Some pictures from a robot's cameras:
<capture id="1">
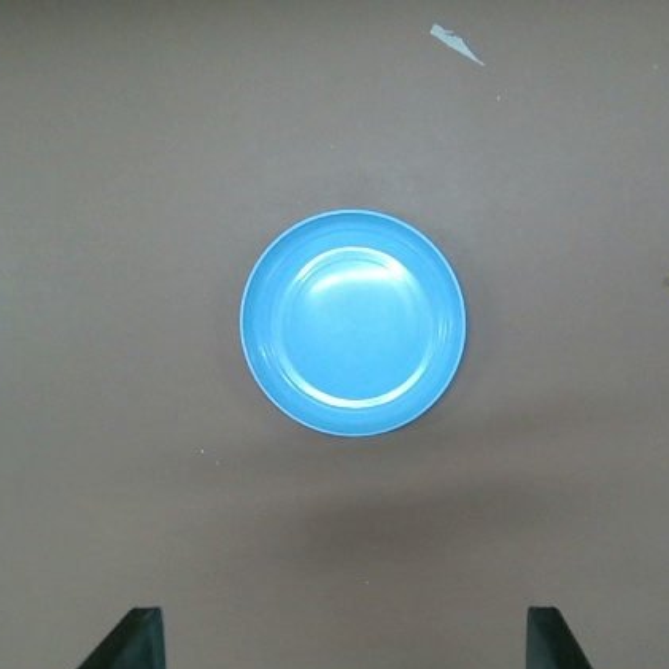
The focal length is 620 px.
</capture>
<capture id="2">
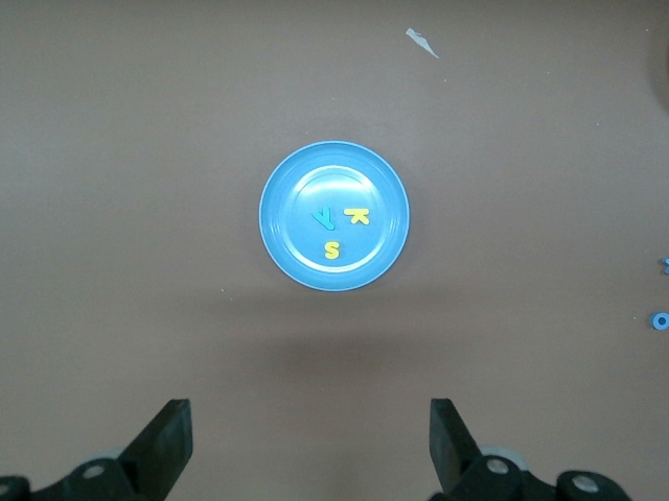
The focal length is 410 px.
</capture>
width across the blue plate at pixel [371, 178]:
7.8 inches
